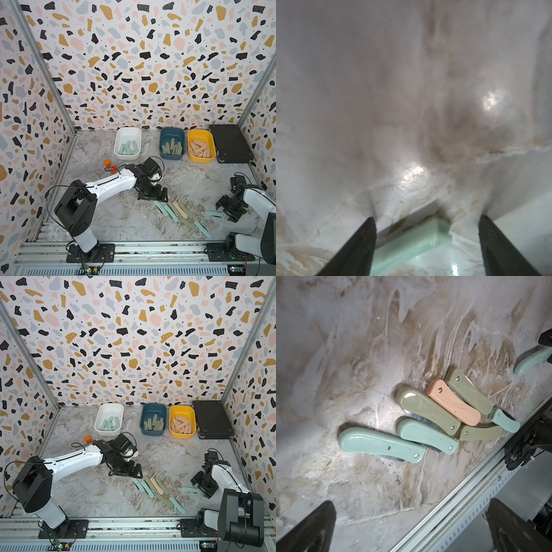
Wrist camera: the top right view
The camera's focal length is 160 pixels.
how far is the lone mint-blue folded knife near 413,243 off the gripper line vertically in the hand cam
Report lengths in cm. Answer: Should be 1.0 cm down.
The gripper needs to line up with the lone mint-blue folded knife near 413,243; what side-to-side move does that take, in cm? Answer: 1.0 cm left, roughly.
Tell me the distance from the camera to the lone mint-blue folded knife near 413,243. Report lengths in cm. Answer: It's 9.6 cm away.
